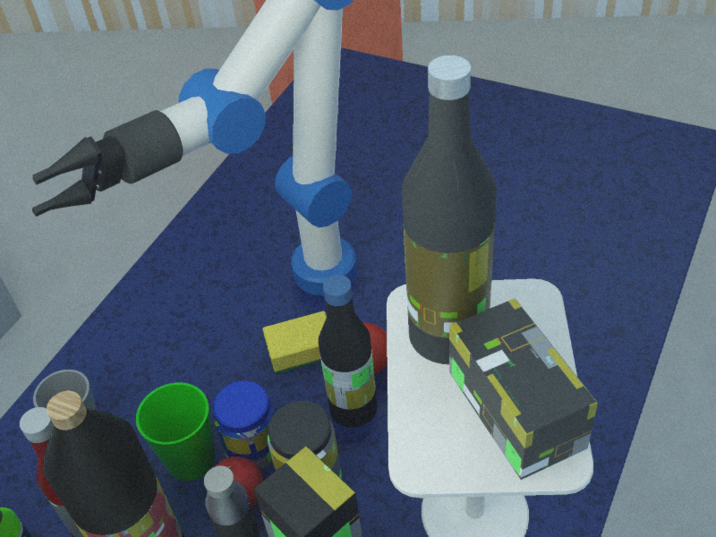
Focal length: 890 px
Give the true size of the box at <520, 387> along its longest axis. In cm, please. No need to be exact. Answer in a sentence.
Measured end to end, the box at <520, 387> is approximately 14 cm.
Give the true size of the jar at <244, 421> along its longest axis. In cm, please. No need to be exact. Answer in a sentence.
Measured end to end, the jar at <244, 421> is approximately 9 cm.
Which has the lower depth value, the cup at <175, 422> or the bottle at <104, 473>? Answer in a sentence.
Of the cup at <175, 422> and the bottle at <104, 473>, nearest the camera position is the bottle.
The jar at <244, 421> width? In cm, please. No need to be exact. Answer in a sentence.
The span of the jar at <244, 421> from edge to edge is 6 cm.
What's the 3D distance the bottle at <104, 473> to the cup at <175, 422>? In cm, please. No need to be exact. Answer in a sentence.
The vector from the bottle at <104, 473> to the cup at <175, 422> has a length of 28 cm.
